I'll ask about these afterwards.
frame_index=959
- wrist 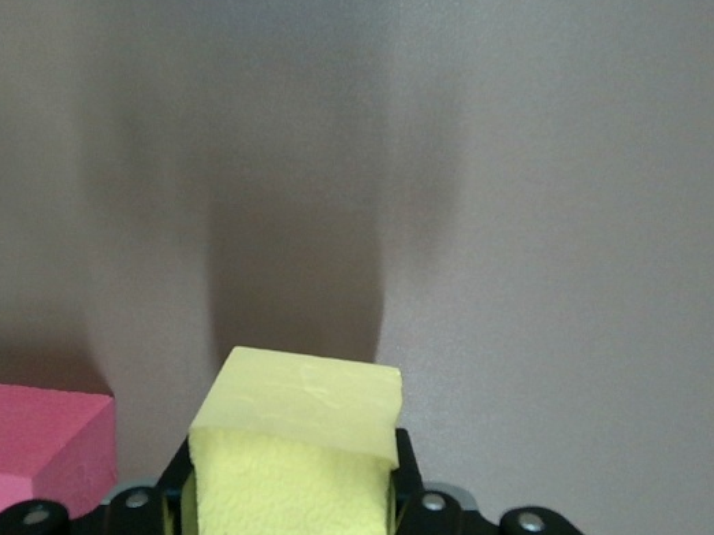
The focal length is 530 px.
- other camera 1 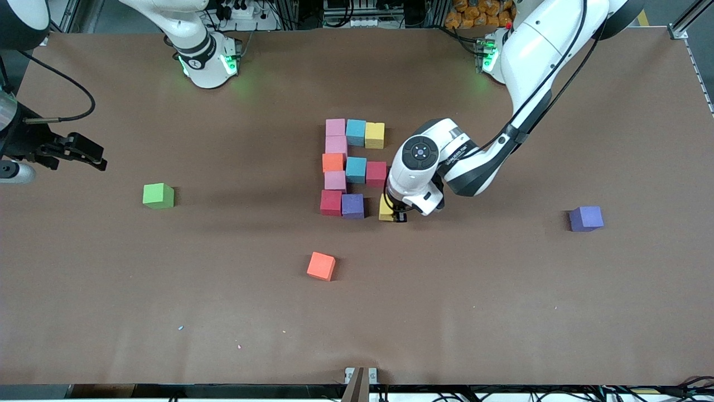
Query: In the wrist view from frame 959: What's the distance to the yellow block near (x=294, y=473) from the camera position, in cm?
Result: ~13.3 cm.
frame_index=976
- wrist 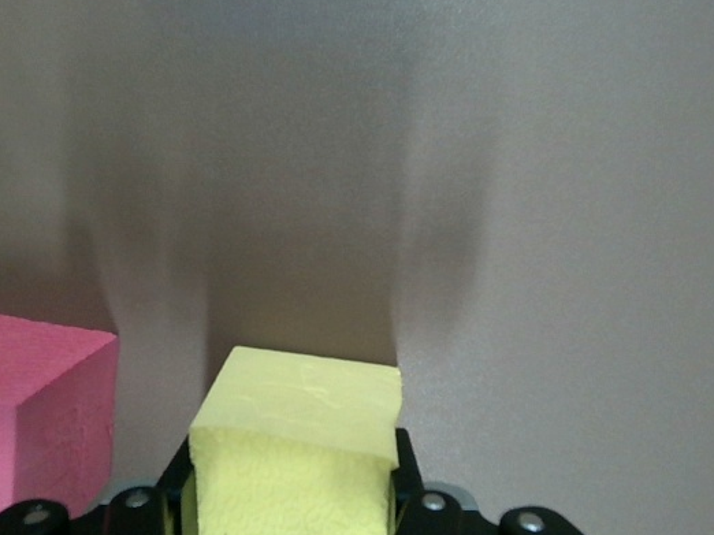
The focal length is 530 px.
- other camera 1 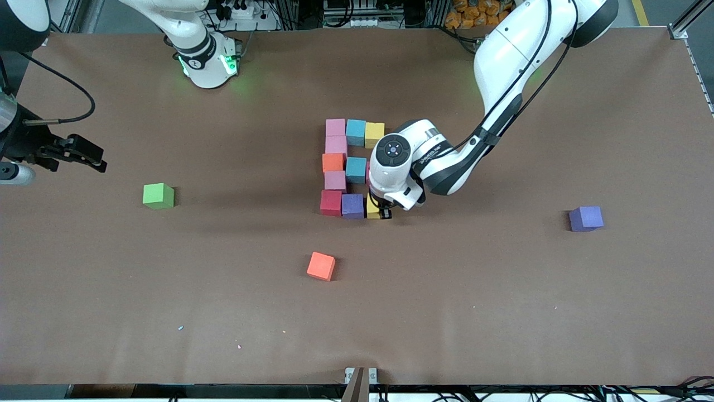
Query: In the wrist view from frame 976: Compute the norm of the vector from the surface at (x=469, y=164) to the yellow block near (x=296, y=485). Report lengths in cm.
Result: ~11.5 cm.
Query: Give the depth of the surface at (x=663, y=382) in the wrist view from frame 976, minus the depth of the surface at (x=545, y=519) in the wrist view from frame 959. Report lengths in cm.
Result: 8.6 cm.
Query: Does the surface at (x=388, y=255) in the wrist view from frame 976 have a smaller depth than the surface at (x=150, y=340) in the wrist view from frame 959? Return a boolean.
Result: True
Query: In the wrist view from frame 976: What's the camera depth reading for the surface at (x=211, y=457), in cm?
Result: ~13.0 cm.
